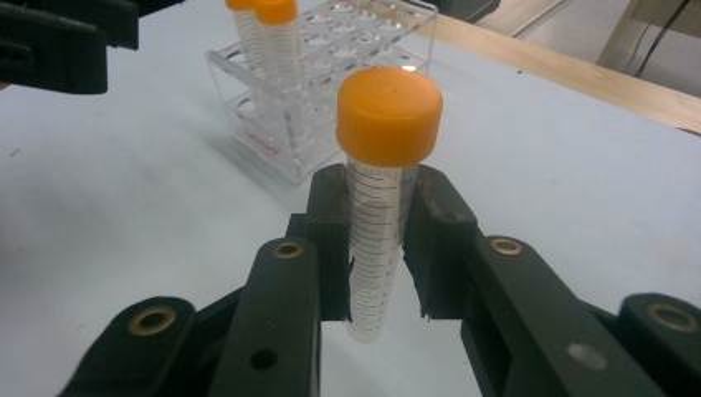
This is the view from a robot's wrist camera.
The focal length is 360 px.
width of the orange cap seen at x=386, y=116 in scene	2 centimeters
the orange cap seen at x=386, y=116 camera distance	6 centimeters
